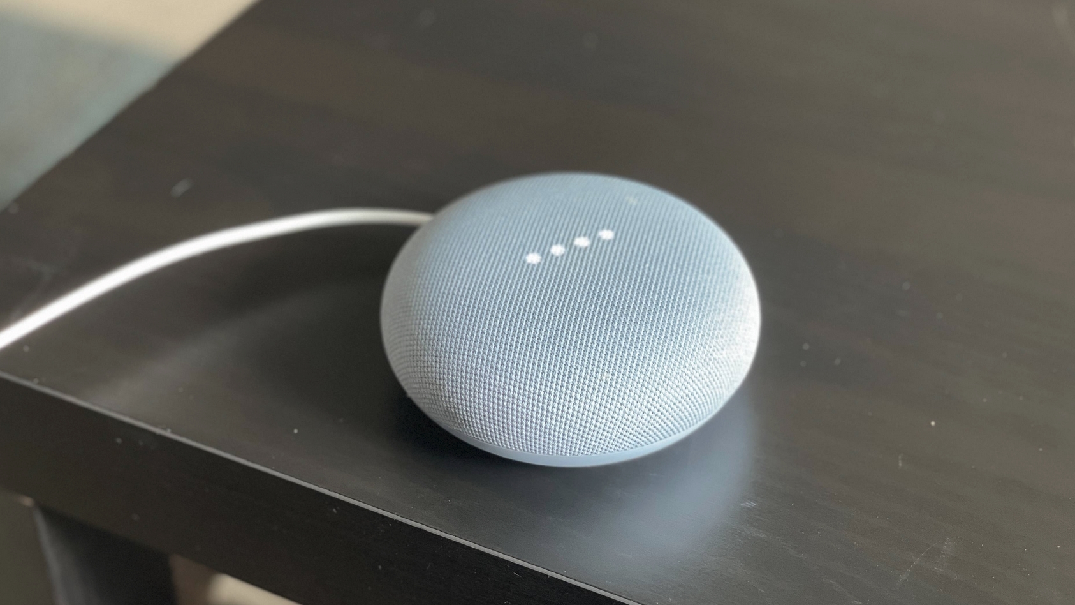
Seen from the camera, the gray fabric speaker cover lies at a depth of 0.324 meters.
Of point x=444, y=329 and point x=994, y=327, the one sitting further away is point x=994, y=327.
The scene depth at point x=903, y=219 is 0.418 meters.
From the lens, point x=945, y=318 is about 0.380 meters away.
The gray fabric speaker cover near x=571, y=319 lies at a distance from point x=994, y=327 of about 0.137 meters.
